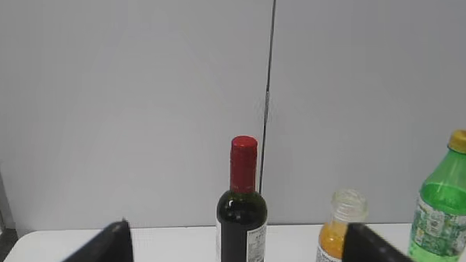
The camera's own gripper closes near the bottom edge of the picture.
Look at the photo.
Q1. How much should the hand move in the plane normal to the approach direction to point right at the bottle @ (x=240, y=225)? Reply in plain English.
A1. Move the gripper 8 mm to the right and 163 mm down.

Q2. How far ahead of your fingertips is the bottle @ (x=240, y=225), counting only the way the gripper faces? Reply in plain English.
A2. Still 277 mm.

